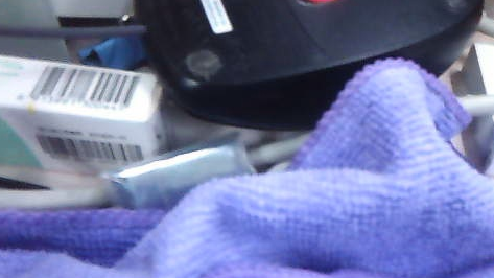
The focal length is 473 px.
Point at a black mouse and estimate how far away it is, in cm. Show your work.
Position in the image: (309, 10)
Edges: (146, 49), (482, 10)
Apparent size = √((482 - 146)² + (49 - 10)²) = 338 px
Actual size ≈ 10.3 cm
Depth = focal length · actual size / apparent size = 473 · 10.3 / 338 = 14.4 cm
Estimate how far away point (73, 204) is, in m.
0.12
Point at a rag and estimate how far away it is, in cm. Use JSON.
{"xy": [319, 269], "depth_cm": 10.7}
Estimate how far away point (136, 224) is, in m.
0.11
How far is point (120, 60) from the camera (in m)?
0.14
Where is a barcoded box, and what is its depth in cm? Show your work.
Position in the image: (64, 111)
Edges: (62, 171), (73, 65)
Apparent size = √((73 - 62)² + (171 - 65)²) = 107 px
Actual size ≈ 3.0 cm
Depth = focal length · actual size / apparent size = 473 · 3.0 / 107 = 13.3 cm
